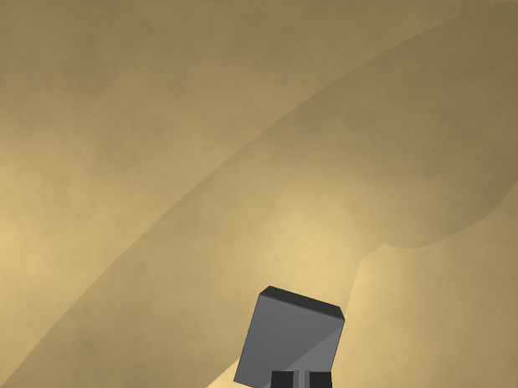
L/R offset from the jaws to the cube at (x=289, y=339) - 8 mm to the left
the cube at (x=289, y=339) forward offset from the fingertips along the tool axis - 64 mm
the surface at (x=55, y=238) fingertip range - 226 mm
